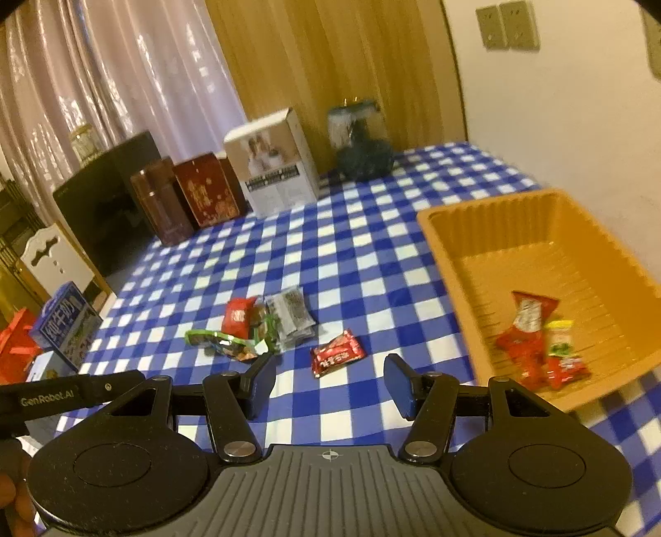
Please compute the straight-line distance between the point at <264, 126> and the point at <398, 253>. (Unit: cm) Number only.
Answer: 34.3
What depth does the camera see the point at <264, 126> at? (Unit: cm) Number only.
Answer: 50.9
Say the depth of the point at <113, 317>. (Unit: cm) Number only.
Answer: 50.0
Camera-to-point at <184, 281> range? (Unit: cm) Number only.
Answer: 52.7
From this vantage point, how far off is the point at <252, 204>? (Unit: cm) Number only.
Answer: 61.7
